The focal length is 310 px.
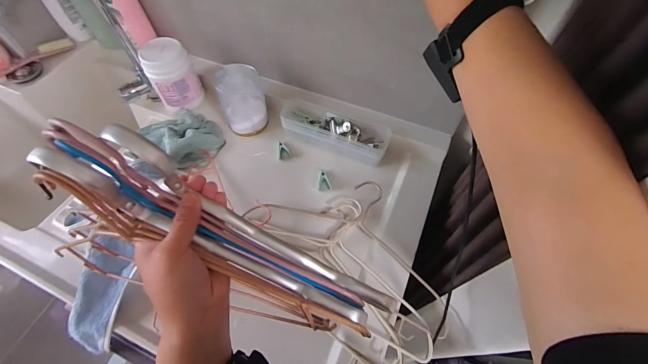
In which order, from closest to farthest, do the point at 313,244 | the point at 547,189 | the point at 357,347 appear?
the point at 547,189
the point at 357,347
the point at 313,244

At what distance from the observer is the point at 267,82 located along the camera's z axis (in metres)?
0.757

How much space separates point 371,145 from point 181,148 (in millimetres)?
438

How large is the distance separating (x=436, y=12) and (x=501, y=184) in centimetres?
17.1

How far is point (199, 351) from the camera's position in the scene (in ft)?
0.854

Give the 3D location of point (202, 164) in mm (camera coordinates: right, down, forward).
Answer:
(-301, -43, 758)

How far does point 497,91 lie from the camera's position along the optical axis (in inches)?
9.73

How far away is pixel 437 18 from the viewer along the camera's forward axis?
292 millimetres

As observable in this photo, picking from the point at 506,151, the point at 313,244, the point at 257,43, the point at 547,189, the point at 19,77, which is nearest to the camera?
the point at 547,189

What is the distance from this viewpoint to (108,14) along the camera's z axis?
673mm

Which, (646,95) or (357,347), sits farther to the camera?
(357,347)

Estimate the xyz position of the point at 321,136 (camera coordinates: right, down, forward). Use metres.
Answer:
(-0.005, -0.109, 0.725)

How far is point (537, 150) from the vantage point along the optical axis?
0.739 feet

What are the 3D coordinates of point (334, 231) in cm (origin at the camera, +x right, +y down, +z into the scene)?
(2.1, 10.3, 63.3)

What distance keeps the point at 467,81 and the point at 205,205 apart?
10.18 inches

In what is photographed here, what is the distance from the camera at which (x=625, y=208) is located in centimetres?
20.1

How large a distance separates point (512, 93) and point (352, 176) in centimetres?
49.8

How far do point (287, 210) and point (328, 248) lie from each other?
11.7 centimetres

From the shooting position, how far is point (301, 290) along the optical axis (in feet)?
0.930

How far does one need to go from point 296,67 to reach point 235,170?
29.9 cm

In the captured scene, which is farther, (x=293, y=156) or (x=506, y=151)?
(x=293, y=156)

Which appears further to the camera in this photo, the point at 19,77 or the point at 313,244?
the point at 19,77

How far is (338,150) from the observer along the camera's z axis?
0.725 m
